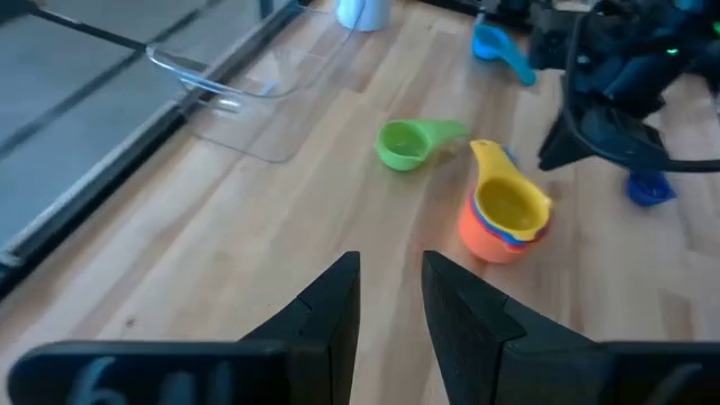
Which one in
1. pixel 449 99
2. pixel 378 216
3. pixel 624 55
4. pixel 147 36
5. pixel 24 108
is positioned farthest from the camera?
pixel 147 36

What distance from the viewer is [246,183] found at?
0.42m

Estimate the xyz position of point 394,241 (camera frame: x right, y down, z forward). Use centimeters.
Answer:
(3.5, 3.8, 39.4)

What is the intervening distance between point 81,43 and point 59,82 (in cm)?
36.0

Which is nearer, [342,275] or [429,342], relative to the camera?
[342,275]

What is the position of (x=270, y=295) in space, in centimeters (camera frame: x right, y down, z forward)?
(-8.7, 8.5, 34.7)

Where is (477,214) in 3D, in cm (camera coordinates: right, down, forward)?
(11.2, 0.8, 35.3)

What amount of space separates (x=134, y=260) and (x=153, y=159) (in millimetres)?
133

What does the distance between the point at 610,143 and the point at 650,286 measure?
0.806 feet

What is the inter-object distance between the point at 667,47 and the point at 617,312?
0.835ft

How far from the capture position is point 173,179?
414 millimetres

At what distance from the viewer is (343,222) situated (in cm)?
40.3

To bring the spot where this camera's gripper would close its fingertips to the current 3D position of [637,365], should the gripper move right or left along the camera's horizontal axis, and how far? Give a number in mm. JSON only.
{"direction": "right", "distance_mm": 17}

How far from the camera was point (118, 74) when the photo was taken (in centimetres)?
190.2

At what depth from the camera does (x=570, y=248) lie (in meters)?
0.41

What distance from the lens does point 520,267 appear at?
0.39 metres

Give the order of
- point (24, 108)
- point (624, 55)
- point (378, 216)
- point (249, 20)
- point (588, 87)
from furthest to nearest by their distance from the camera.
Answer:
point (24, 108), point (249, 20), point (378, 216), point (588, 87), point (624, 55)

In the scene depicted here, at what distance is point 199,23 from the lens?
7.455ft

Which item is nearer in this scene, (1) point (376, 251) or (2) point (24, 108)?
(1) point (376, 251)

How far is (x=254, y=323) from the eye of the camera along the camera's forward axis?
330 millimetres

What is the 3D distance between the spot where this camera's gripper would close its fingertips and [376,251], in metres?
0.28

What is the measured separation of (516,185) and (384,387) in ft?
0.78

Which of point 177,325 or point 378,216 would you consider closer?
point 177,325

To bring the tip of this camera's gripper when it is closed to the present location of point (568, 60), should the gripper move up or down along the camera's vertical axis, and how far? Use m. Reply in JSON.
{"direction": "up", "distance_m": 0.128}

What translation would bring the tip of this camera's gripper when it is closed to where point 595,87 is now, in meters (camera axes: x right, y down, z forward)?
(0.170, -0.110, 0.168)

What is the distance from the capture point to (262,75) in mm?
539

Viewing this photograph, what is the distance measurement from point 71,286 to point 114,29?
2.45 m
